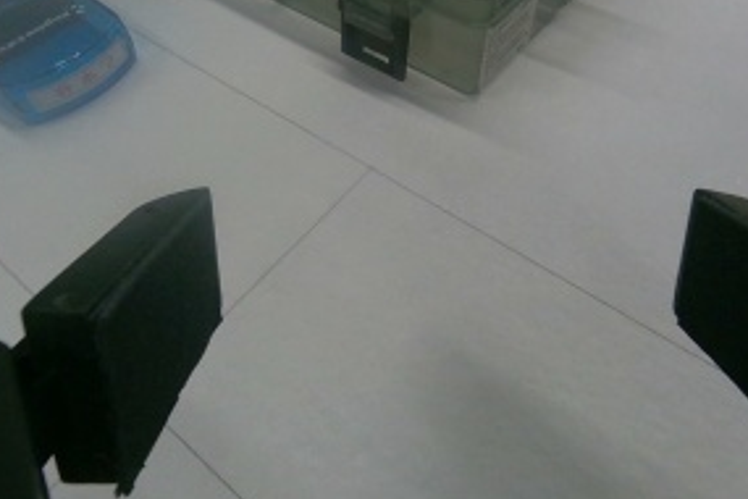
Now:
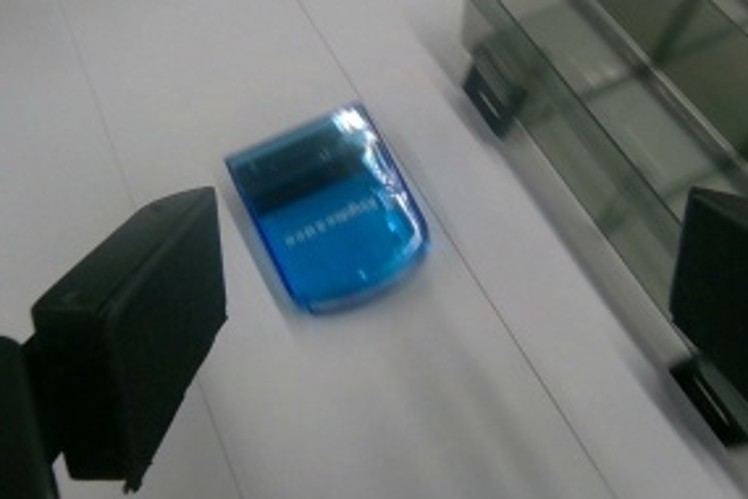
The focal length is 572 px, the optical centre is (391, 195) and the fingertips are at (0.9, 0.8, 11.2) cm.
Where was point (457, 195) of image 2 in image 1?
[157, 18]
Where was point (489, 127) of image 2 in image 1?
out of view
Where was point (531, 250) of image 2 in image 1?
[228, 32]
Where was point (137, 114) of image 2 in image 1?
out of view
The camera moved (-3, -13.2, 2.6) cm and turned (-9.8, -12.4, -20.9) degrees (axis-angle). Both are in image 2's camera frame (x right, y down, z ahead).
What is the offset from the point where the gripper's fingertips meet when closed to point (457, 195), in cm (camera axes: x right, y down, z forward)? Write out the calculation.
Same point in image 1: (157, 18)
Lens distortion: small
Without the rotation = (157, 18) rotated by (9.8, 12.4, 20.9) degrees = (373, -136)
Disparity in y = -136 − 195 = -331 px
Pixels from centre = -136 − 195 = -331 px
Depth = (focal length × move down − pixels from centre × move ahead) ÷ disparity = (572 × (-13.2) − (-331) × 2.6) ÷ (-331) = (-7550.4 − (-860.6)) ÷ (-331) = -6689.8 ÷ (-331) = 20.2 cm
Right of the camera = (x − centre x) × depth ÷ focal length = (457 − 391) × 20.2 ÷ 572 = 2.3 cm
Down from the camera = (y − centre y) × depth ÷ focal length = (195 − 195) × 20.2 ÷ 572 = 0.0 cm
Offset = (right, down, depth) − fingertips = (2.3, 0.0, 20.2) − (0.9, 0.8, 11.2) = (1.4, -0.8, 9.0) cm
Is that point where the fingertips would close? no
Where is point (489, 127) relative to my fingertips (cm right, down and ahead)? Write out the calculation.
Same point in image 1: out of view, so can't triangulate
Depth by eye ≈ 21.4 cm
Right of the camera = (x − centre x) × depth ÷ focal length = (489 − 391) × 21.4 ÷ 572 = 3.7 cm
Down from the camera = (y − centre y) × depth ÷ focal length = (127 − 195) × 21.4 ÷ 572 = -2.5 cm
Offset = (right, down, depth) − fingertips = (3.7, -2.5, 21.4) − (0.9, 0.8, 11.2) = (2.8, -3.3, 10.2) cm
Is that point where the fingertips would close? no
